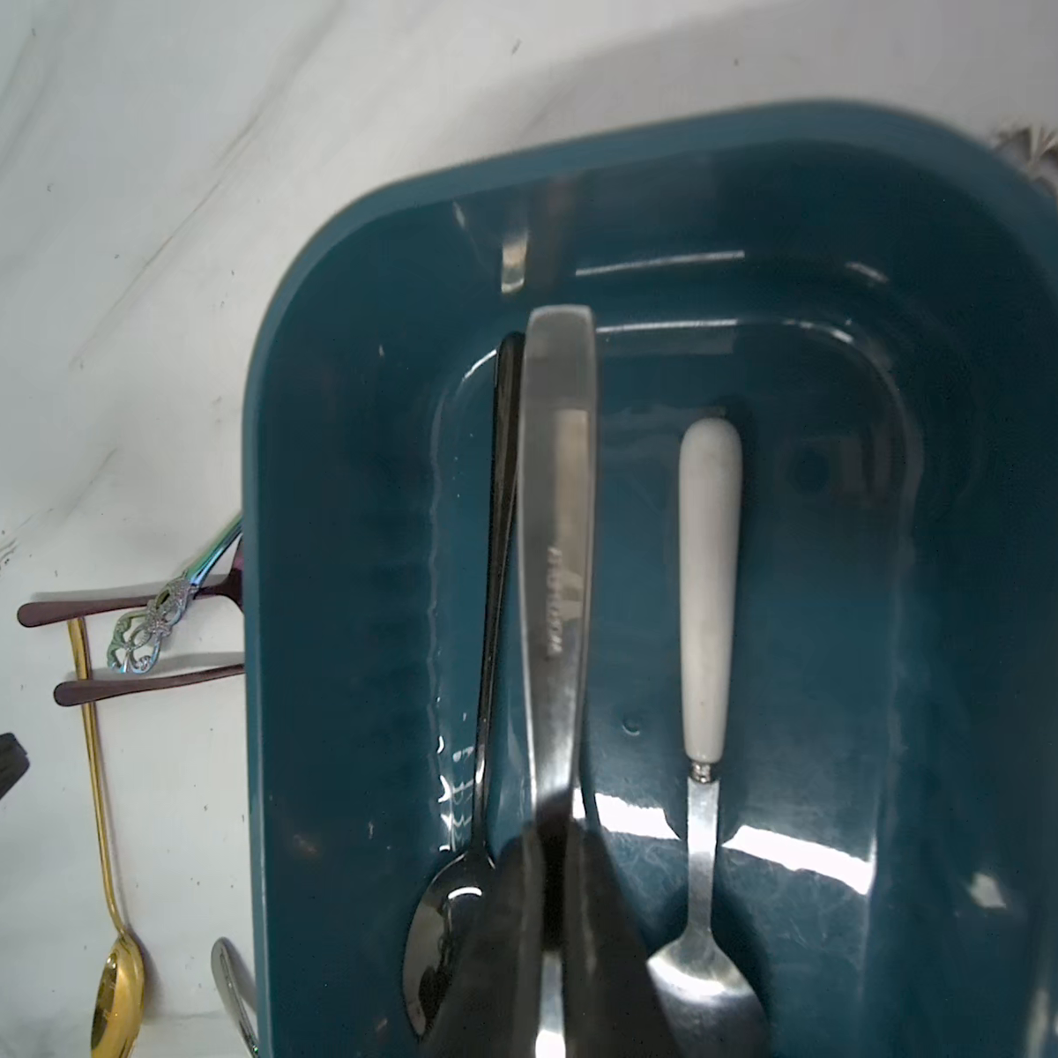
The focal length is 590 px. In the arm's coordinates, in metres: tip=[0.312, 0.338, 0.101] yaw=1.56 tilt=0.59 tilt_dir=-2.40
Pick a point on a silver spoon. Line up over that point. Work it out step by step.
Silver spoon: at (431, 979)
Going straight down, the gripper lands at: (675, 707)
Gap right in the picture: about 0.001 m
Gap up in the picture: about 0.006 m (as if seen from straight overhead; perspective puts the point's pixel below the landing spot)
Picture right, in the arm's axes = (cos(yaw), sin(yaw)) = (cos(1.56), sin(1.56)) = (0.011, 1.000)
Picture up, in the arm's axes = (-sin(yaw), cos(yaw)) = (-1.000, 0.011)
Move = gap right * picture right + gap up * picture up = 0.001 * (0.011, 1.000) + 0.006 * (-1.000, 0.011) = (-0.006, 0.001) m
Target = tip + move = (0.312, 0.338) + (-0.006, 0.001) = (0.306, 0.339) m
Distance to move = sqrt((-0.006)^2 + 0.001^2) = 0.006 m
Already lined up (within 0.02 m)? 0.006 < 0.02, so yes
